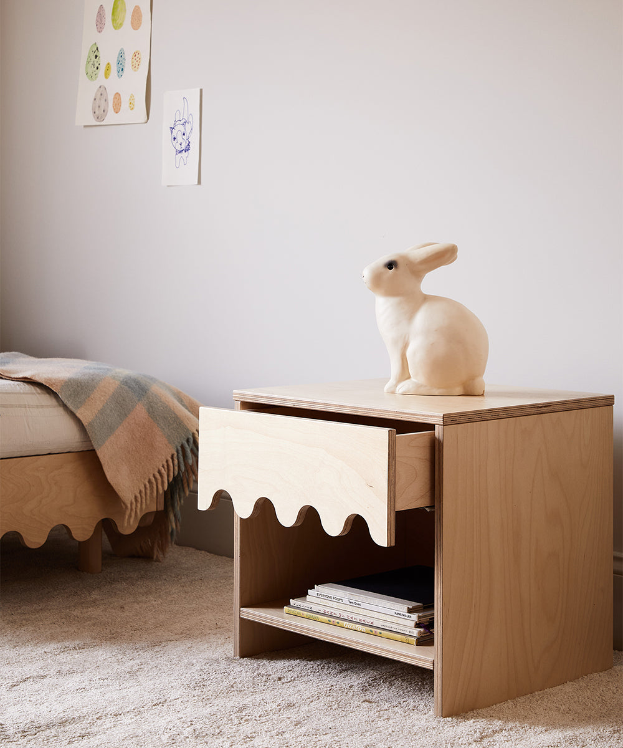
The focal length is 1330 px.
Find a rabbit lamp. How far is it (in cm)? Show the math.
Pixel: (426, 326)
Endpoints: (395, 255), (455, 394)
Size in the image = sqrt((455 - 395)^2 + (394 - 255)^2) = 151 px
Physical size: about 25.0 cm
Distance = focal length * physical size / size in the image = 1330 * 25.0 / 151 = 220.2 cm
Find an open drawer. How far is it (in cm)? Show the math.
Pixel: (315, 468)
Endpoints: (200, 455), (432, 482)
Size in the image = sqrt((432 - 200)^2 + (482 - 455)^2) = 234 px
Physical size: about 35.9 cm
Distance = focal length * physical size / size in the image = 1330 * 35.9 / 234 = 204.0 cm
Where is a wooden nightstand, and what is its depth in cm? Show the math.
Pixel: (384, 520)
Endpoints: (201, 460), (611, 573)
Size in the image = sqrt((611 - 201)^2 + (573 - 460)^2) = 425 px
Physical size: about 68.0 cm
Distance = focal length * physical size / size in the image = 1330 * 68.0 / 425 = 212.8 cm
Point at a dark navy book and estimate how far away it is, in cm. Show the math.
Pixel: (389, 588)
Endpoints: (316, 588), (433, 588)
Size in the image = 433 - 316 = 117 px
Physical size: about 19.8 cm
Distance = focal length * physical size / size in the image = 1330 * 19.8 / 117 = 225.1 cm
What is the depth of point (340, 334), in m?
2.803
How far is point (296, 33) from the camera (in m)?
2.844
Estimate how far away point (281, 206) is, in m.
2.906
